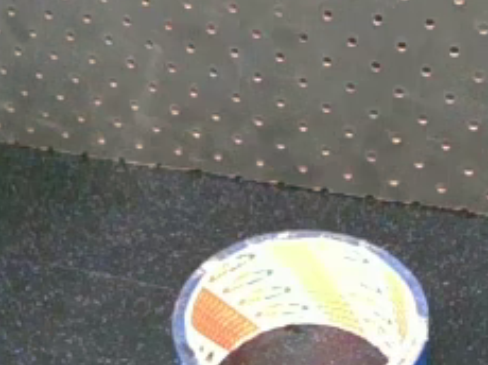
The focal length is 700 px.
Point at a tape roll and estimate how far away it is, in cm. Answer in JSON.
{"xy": [295, 279], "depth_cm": 29.4}
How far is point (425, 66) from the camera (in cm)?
35.5
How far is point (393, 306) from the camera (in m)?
0.276
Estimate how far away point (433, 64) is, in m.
0.353
